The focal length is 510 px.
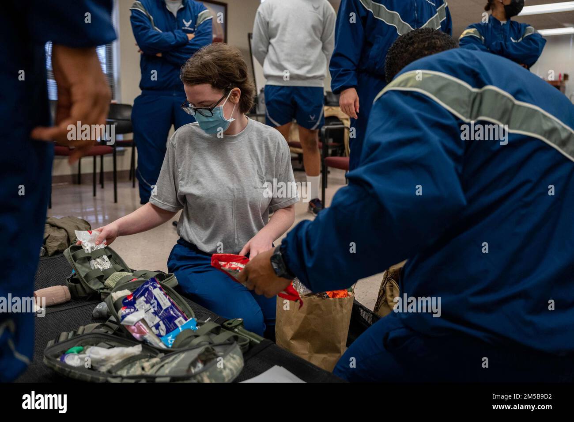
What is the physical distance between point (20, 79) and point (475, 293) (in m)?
0.87

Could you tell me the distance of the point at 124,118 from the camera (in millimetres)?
6156

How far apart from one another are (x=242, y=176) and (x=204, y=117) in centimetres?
25

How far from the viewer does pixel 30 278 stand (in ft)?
2.68

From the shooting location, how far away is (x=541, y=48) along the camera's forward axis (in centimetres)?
366

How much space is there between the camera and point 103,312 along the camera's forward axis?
5.15 feet

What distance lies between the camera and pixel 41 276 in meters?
1.99

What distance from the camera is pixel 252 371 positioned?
1.27 meters

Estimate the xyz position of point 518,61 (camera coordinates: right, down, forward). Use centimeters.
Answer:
(168, -108, 373)

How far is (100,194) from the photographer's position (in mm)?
5488

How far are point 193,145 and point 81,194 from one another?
397 centimetres

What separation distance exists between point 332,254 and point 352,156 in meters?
1.95

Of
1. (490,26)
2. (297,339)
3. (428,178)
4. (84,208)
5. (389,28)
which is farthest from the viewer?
(84,208)

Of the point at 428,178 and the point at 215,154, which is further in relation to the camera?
the point at 215,154

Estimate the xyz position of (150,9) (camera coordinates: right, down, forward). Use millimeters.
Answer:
(-1041, -1530, 3912)

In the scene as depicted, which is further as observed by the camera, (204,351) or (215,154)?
(215,154)

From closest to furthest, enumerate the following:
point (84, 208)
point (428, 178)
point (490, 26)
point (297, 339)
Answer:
point (428, 178) → point (297, 339) → point (490, 26) → point (84, 208)

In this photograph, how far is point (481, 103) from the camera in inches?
38.4

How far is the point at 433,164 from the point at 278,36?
11.8 feet

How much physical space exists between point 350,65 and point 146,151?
1931 mm

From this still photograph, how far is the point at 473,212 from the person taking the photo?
1002 mm

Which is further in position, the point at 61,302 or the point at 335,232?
the point at 61,302

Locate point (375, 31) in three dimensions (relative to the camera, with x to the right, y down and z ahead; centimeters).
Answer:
(47, -96, 275)
